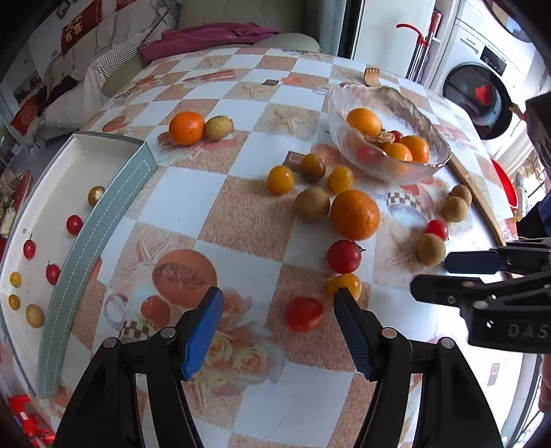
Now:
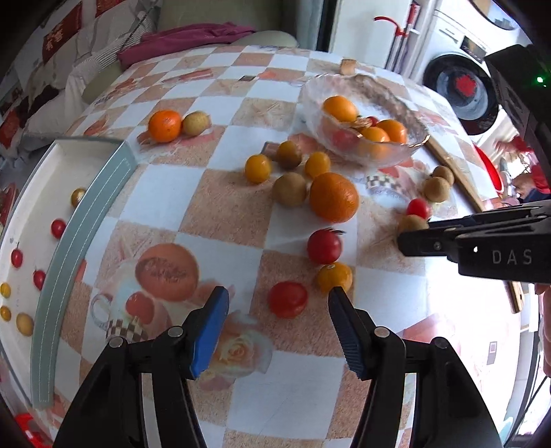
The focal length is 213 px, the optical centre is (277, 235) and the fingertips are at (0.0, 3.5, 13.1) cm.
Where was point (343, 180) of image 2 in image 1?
[365, 198]
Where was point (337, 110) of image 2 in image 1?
[362, 123]
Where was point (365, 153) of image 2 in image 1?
[388, 170]
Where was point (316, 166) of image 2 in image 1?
[339, 182]
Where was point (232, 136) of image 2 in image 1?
[255, 143]
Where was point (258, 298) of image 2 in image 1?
[275, 310]
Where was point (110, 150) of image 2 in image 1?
[129, 150]
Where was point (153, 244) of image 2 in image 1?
[172, 249]
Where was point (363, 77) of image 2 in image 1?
[388, 89]
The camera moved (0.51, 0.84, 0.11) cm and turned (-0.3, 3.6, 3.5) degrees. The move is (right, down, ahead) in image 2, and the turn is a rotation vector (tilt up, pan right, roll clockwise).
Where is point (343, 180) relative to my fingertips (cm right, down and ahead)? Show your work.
Same point in image 1: (365, 198)
Lens distortion: small
Without the rotation = (365, 198) rotated by (0.3, -3.6, -3.5) degrees = (347, 193)
Shift in y = 193 − 180 = 13 px
Pixels from centre = 193 − 235 = -42 px
Depth = (focal length × move down − pixels from centre × move ahead) ÷ shift = (213 × 0.84 − (-42) × 0.11) ÷ 13 = (178.92 − (-4.62)) ÷ 13 = 183.54 ÷ 13 = 14.1 cm
Right of the camera ≈ 4.7 cm
Down from the camera ≈ -3.9 cm
From the fingertips = (right, down, depth) − fingertips = (4.7, -3.9, 14.1) − (0.0, 3.5, 13.1) = (4.7, -7.4, 1.0) cm
Between the fingers? no
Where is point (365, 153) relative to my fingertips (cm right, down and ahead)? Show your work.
Same point in image 1: (388, 170)
Lens distortion: noticeable, but triangulation still works here
Without the rotation = (388, 170) rotated by (0.3, -3.6, -3.5) degrees = (368, 165)
Shift in y = 165 − 153 = 12 px
Pixels from centre = 165 − 235 = -70 px
Depth = (focal length × move down − pixels from centre × move ahead) ÷ shift = (213 × 0.84 − (-70) × 0.11) ÷ 12 = (178.92 − (-7.7)) ÷ 12 = 186.62 ÷ 12 = 15.6 cm
Right of the camera ≈ 7.3 cm
Down from the camera ≈ -6.8 cm
From the fingertips = (right, down, depth) − fingertips = (7.3, -6.8, 15.6) − (0.0, 3.5, 13.1) = (7.3, -10.3, 2.5) cm
Between the fingers? no
